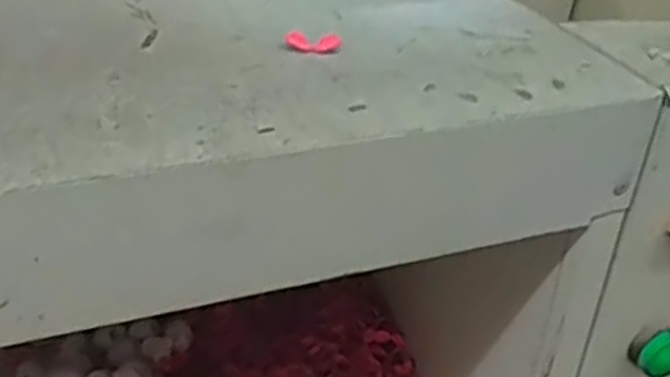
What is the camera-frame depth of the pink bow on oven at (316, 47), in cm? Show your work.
Edges: (284, 40), (342, 45)
True span across the view ≈ 2.5 cm
Span in the image = √((342 − 284)² + (45 − 40)²) = 58 px
Focal length ≈ 820 px
Distance from the camera = focal length × true span / span in the image = 820 × 2.5 / 58 = 35.3 cm
